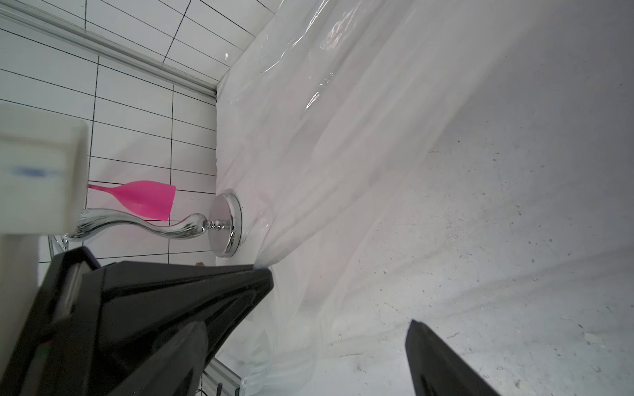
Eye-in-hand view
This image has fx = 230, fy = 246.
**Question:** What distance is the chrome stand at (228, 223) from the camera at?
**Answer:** 0.549 metres

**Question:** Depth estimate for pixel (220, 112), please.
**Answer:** 0.697 metres

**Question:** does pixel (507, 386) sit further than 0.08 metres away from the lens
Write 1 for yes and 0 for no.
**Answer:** 1

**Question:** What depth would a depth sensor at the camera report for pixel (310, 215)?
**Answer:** 0.371 metres

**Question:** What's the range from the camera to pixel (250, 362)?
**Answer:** 0.470 metres

